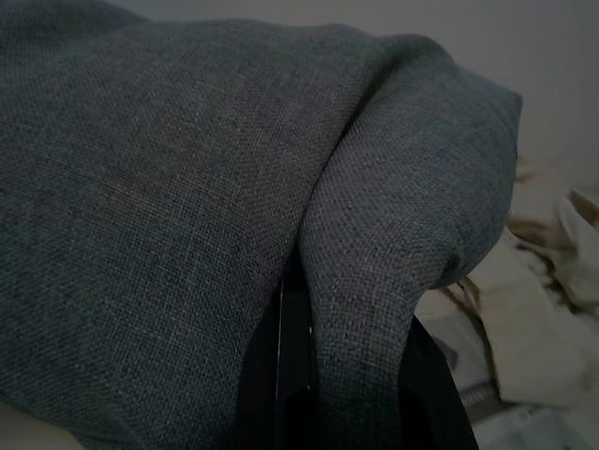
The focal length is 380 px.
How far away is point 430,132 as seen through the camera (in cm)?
10.3

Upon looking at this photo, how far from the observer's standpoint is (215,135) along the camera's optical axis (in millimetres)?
90

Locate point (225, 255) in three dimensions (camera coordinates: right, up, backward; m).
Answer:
(-0.016, -0.008, -0.082)

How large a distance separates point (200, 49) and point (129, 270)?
2.43 inches

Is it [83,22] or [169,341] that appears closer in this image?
[169,341]

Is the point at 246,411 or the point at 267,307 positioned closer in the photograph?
the point at 246,411

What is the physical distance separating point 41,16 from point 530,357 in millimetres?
513

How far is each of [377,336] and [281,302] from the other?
22 mm

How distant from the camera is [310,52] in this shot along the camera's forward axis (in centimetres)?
11.2

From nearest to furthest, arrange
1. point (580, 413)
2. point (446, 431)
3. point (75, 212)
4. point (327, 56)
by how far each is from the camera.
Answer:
point (446, 431) < point (75, 212) < point (327, 56) < point (580, 413)

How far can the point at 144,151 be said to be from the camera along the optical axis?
8.4 cm

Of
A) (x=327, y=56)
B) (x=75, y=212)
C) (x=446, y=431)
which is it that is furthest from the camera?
(x=327, y=56)

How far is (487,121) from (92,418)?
129mm

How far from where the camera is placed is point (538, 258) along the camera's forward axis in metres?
0.536

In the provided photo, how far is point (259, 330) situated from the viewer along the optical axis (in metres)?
0.075

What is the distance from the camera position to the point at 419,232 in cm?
7.5

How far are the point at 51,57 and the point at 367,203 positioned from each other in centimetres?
8.3

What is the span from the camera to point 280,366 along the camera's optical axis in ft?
0.211

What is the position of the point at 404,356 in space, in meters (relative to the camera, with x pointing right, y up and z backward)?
(0.018, -0.023, -0.065)

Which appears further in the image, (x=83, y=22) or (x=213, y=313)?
(x=83, y=22)

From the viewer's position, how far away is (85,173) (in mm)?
79

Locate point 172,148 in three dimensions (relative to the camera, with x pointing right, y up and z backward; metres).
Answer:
(-0.029, 0.016, -0.086)
